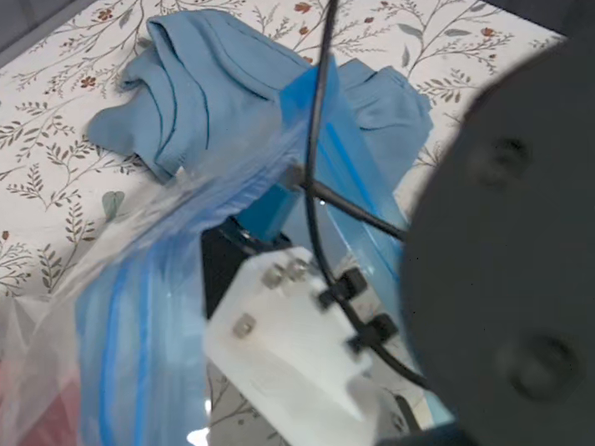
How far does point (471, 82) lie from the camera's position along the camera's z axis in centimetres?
54.2

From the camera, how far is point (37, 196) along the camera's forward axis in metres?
0.44

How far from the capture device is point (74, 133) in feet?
1.58

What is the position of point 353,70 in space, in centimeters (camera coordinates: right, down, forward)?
(4.0, -11.4, 50.8)

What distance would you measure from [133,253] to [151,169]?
357 millimetres

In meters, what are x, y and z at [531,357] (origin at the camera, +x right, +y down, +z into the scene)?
(0.023, 0.014, 0.063)

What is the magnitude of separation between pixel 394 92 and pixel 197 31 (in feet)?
0.57

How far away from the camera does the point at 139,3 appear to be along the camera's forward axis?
588 millimetres

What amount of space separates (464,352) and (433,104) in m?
0.47

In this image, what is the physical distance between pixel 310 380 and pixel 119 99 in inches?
16.53

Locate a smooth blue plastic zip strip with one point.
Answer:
(138,379)

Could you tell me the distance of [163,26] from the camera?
494 mm

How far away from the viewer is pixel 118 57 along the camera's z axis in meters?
0.54

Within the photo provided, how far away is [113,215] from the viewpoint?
436mm

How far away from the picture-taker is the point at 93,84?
0.52 meters
